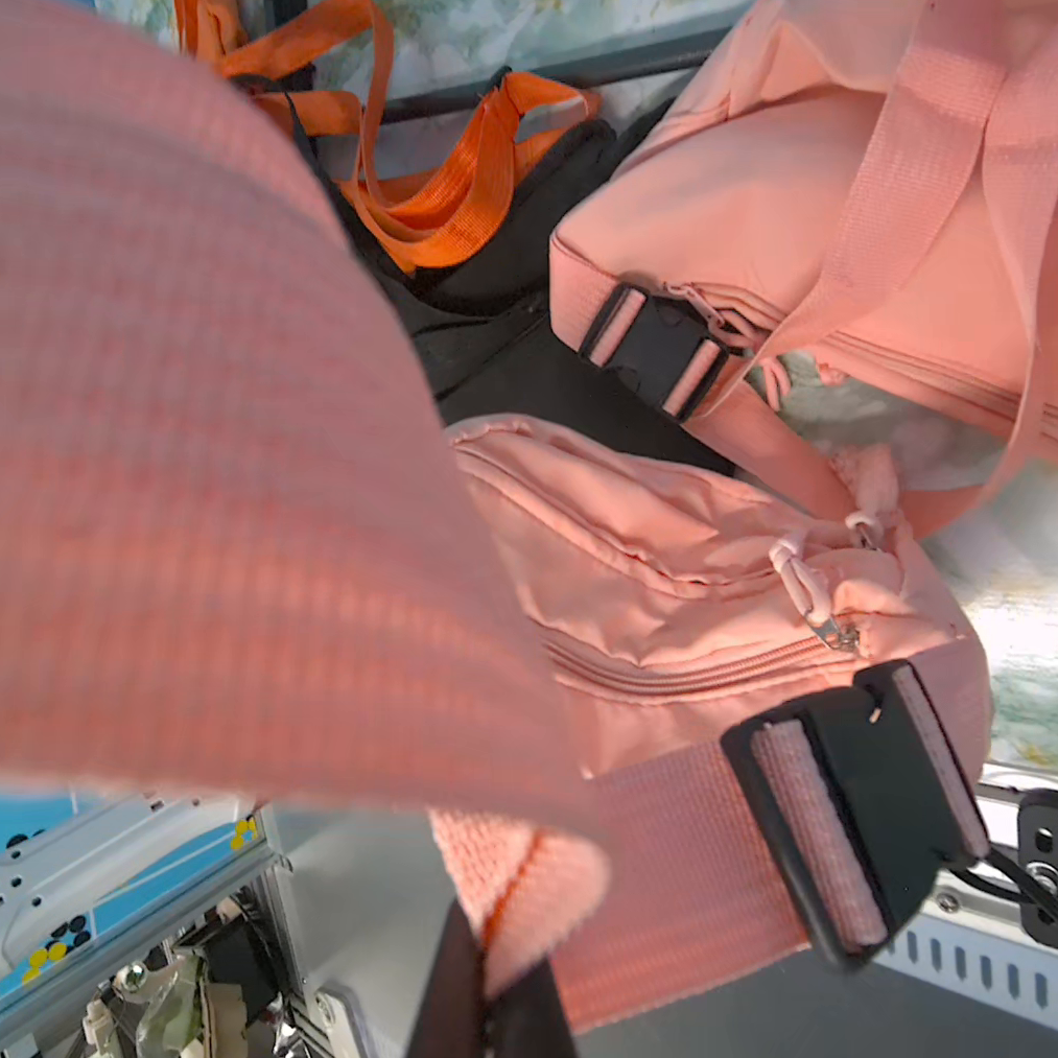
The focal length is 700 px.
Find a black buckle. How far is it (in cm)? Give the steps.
Pixel: (656, 352)
Endpoints: (602, 304), (712, 386)
Span in pixels = √((712 - 602)² + (386 - 304)²) = 137 px
Actual span ≈ 6.9 cm
Depth = focal length · actual span / span in pixels = 700 · 6.9 / 137 = 35.3 cm
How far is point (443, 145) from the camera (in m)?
0.452
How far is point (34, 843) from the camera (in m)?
0.482
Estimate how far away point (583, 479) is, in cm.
28.4
